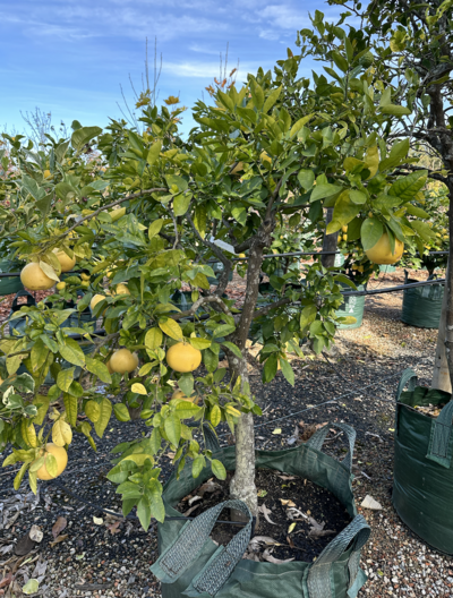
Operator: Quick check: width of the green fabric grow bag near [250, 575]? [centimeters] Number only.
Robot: 59
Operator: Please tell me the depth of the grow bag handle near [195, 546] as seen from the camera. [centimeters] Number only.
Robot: 146
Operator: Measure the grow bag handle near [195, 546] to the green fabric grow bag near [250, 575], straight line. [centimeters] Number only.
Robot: 17
